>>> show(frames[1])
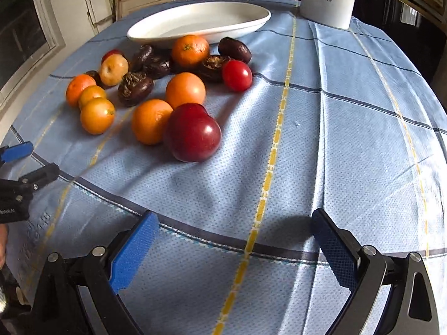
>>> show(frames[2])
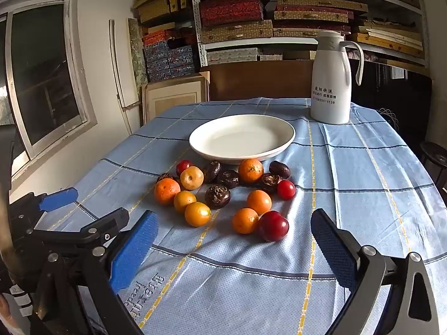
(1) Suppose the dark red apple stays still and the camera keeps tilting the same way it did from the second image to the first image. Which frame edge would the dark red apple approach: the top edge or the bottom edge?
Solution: the top edge
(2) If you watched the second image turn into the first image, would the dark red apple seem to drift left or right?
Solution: left
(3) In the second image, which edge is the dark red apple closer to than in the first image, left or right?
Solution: right
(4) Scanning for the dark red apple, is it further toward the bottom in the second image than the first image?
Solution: yes
